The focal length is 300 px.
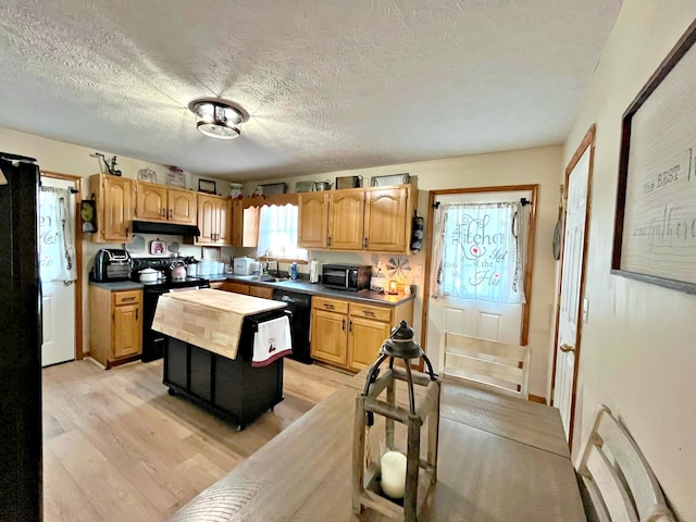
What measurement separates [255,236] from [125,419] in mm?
2990

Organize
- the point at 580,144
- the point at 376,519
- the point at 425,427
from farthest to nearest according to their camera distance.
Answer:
the point at 580,144, the point at 425,427, the point at 376,519

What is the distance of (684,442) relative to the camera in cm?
64

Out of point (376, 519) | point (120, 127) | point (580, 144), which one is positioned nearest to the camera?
point (376, 519)

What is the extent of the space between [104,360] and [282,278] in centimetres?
229

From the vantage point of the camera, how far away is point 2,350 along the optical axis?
40.8 inches

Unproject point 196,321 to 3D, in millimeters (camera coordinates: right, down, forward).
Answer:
(-1225, 488, 2420)

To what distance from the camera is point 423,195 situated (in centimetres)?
354

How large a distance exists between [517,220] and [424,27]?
87.8 inches

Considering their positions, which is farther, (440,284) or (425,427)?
(440,284)

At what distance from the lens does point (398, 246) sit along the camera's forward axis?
3.43 m

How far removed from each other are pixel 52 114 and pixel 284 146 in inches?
74.9

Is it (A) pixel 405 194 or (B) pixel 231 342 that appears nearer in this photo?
(B) pixel 231 342

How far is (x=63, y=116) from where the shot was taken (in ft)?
8.30

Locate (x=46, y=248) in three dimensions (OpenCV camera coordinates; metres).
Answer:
(-3.25, -0.13, 3.22)

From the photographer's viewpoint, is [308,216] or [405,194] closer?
[405,194]

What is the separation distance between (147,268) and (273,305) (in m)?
2.56

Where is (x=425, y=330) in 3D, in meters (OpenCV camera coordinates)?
(0.92, 0.82, 3.55)

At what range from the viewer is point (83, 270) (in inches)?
140

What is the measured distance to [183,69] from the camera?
5.77 feet

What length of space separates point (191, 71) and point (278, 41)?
640mm

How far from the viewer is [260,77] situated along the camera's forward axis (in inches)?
72.2

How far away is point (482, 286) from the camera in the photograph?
10.4ft
